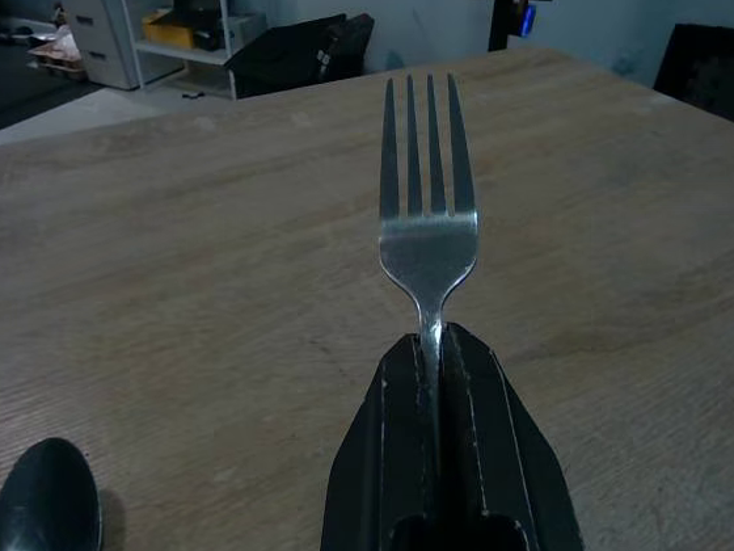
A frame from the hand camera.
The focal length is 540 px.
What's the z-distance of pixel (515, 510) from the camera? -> 6.3 centimetres
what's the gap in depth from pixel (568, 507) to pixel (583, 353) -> 20.6 centimetres
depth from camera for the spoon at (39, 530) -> 18.8 centimetres
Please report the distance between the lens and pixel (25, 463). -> 20.4 centimetres
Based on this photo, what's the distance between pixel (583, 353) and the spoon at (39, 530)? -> 24.3 centimetres
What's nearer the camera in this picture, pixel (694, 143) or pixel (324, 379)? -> pixel (324, 379)
